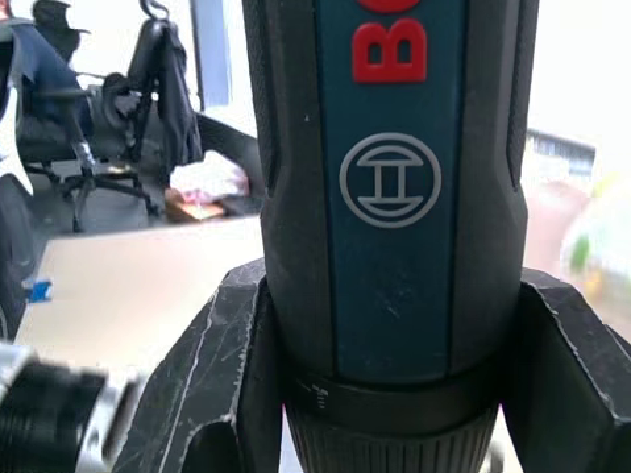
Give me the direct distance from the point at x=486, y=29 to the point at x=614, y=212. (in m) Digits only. 0.578
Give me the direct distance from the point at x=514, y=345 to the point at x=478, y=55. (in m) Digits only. 0.045
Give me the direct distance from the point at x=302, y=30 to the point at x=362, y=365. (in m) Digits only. 0.042
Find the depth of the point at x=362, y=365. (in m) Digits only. 0.069
